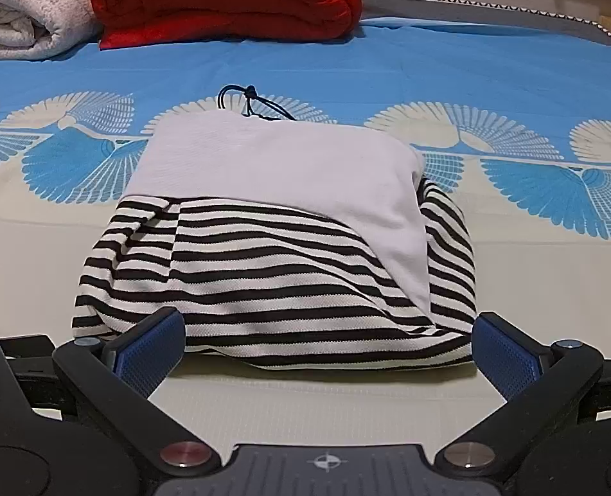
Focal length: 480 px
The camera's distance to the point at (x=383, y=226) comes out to 37 centimetres.
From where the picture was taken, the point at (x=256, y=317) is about 32 centimetres away.
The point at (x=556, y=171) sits 54 centimetres from the camera.
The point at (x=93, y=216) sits 47 centimetres from the camera.
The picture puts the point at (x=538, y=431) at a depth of 6 centimetres.
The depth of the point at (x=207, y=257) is 33 centimetres.
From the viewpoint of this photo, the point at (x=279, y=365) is 32 centimetres away.
